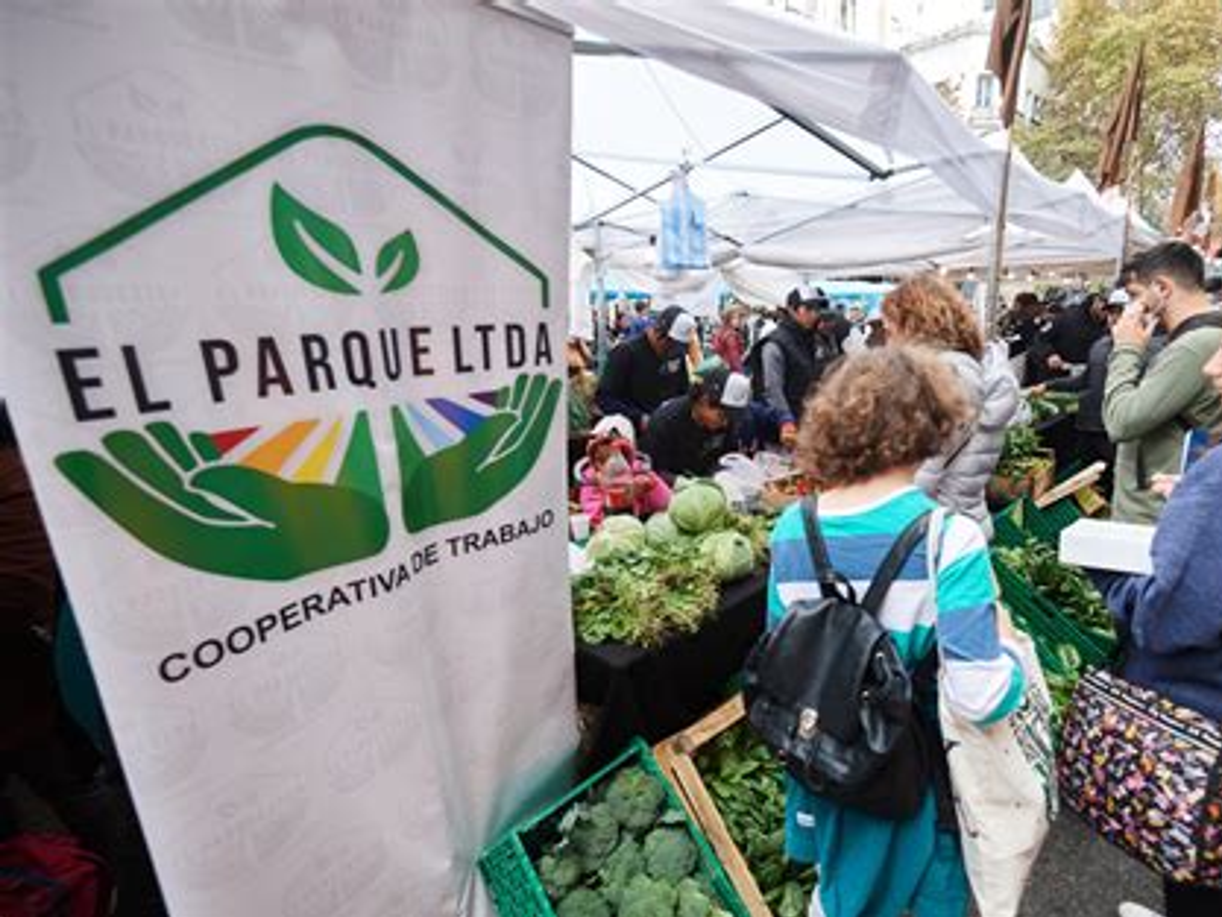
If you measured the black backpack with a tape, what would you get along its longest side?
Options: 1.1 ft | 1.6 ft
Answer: 1.6 ft
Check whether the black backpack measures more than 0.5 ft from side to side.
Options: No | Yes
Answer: Yes
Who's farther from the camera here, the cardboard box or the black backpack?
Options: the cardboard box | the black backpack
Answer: the cardboard box
